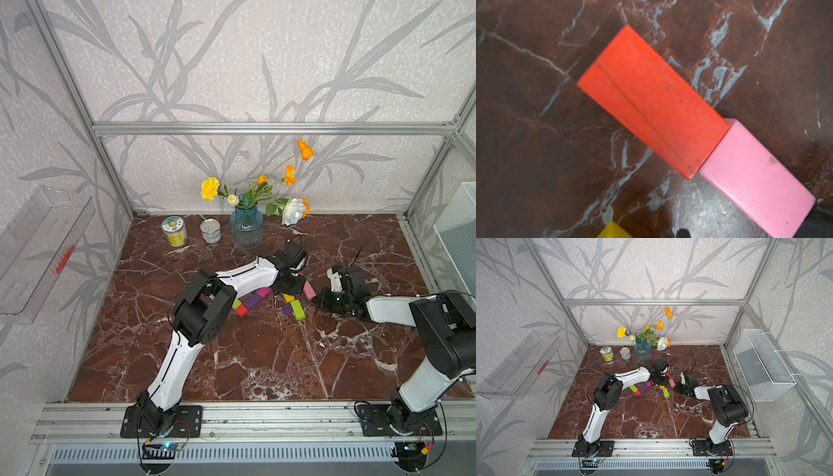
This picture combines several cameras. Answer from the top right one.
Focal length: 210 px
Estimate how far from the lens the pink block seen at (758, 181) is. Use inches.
About 3.9 inches.

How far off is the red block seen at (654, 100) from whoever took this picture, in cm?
It's about 8.6 centimetres away.

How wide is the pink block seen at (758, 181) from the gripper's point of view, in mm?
Roughly 28 millimetres.

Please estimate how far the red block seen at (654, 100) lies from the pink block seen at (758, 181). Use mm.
Around 60 millimetres.

